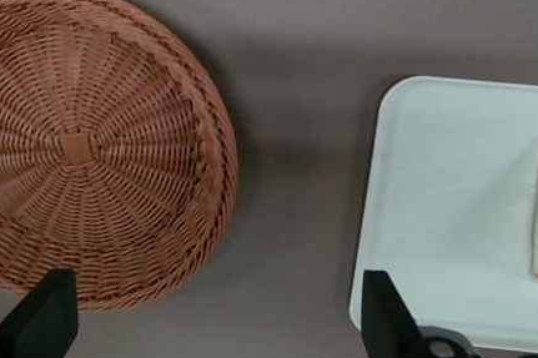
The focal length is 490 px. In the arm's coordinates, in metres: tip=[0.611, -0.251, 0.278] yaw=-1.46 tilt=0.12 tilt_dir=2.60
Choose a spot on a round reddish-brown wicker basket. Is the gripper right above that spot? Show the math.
Round reddish-brown wicker basket: pixel (64, 140)
Going straight down, the gripper lands at: (265, 100)
Error right in the picture ≈ -0.182 m
Error up in the picture ≈ -0.035 m
Picture right, in the arm's axes = (cos(yaw), sin(yaw)) = (cos(-1.46), sin(-1.46)) = (0.111, -0.994)
Picture up, in the arm's axes = (-sin(yaw), cos(yaw)) = (0.994, 0.111)
Move = error right × picture right + error up × picture up = -0.182 × (0.111, -0.994) + (-0.035) × (0.994, 0.111) = (-0.055, 0.177) m
Goal = tip + move = (0.611, -0.251) + (-0.055, 0.177) = (0.556, -0.074) m
Distance to move = √((-0.055)² + 0.177²) = 0.185 m
Lined up (within 0.02 m)? 0.185 ≥ 0.02, so no
